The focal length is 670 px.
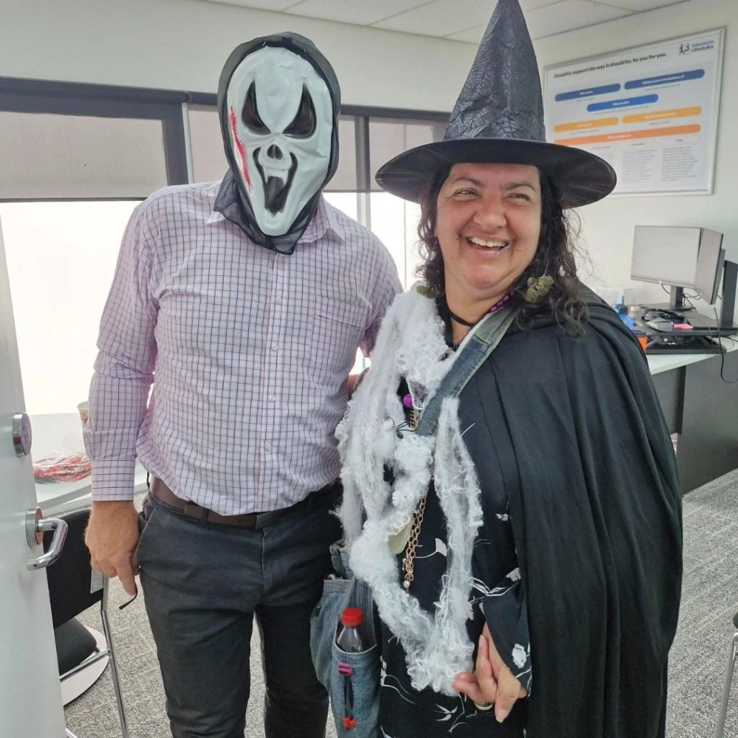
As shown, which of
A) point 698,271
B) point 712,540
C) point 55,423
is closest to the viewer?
point 55,423

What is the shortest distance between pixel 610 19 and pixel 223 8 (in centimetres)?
227

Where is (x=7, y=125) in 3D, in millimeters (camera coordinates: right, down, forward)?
(-1610, -1087, 2967)

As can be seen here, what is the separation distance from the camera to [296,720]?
4.41 feet

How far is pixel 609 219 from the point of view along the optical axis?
14.1 feet

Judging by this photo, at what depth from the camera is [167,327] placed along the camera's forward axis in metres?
1.17

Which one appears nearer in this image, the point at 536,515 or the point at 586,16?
the point at 536,515

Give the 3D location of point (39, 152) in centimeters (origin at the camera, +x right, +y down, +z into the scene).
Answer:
(-153, -100, 308)

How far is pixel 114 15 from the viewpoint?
3.14 meters

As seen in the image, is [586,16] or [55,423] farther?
[586,16]

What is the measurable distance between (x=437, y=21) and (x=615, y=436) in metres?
3.64

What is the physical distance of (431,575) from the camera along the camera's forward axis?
3.39ft

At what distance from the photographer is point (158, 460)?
1231mm

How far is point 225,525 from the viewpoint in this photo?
1.17m

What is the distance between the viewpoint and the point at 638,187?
4.08m

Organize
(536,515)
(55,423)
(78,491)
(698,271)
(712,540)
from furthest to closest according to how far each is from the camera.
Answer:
(698,271) → (712,540) → (55,423) → (78,491) → (536,515)

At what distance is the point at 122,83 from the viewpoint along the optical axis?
3230 millimetres

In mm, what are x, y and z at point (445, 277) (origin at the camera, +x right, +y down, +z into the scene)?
(134, -161, 1175)

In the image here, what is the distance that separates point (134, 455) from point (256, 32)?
3.09 m

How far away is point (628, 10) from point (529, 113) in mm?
3431

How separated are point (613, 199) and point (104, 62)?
3.05 m

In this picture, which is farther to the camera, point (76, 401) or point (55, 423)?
point (76, 401)

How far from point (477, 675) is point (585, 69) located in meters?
4.19
